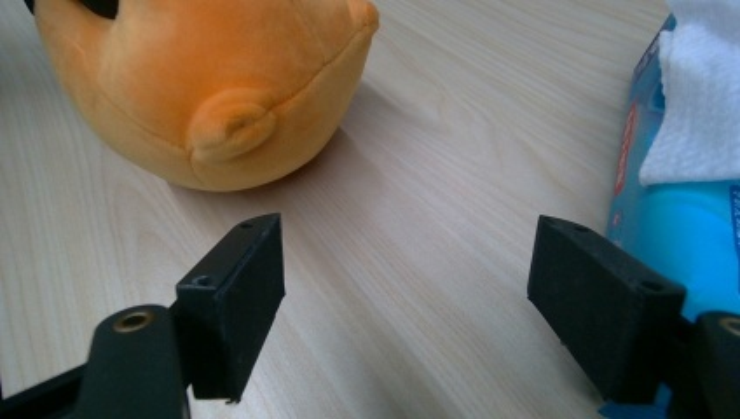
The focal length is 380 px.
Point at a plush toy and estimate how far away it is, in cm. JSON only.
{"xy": [210, 86], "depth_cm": 13.6}
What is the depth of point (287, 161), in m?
0.164
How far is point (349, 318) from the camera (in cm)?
15.5
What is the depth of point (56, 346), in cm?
15.9
